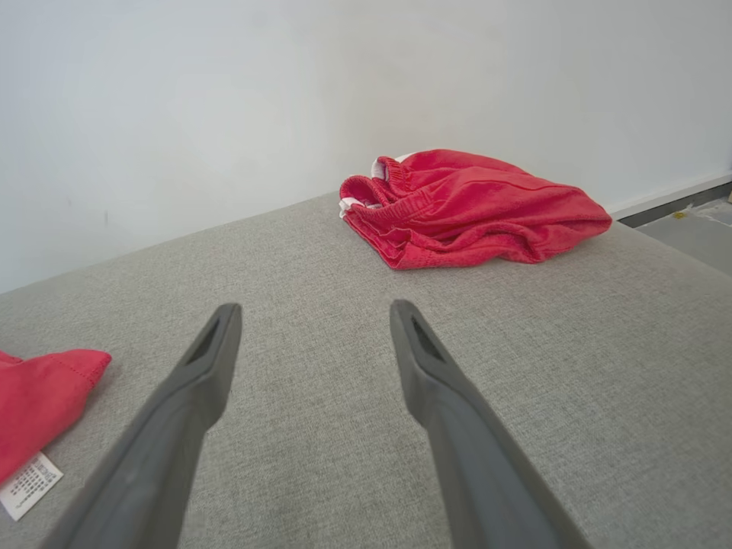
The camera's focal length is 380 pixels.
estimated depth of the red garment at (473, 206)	27 cm
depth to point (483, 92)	61 cm
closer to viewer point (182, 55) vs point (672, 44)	point (182, 55)
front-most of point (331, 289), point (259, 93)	point (331, 289)
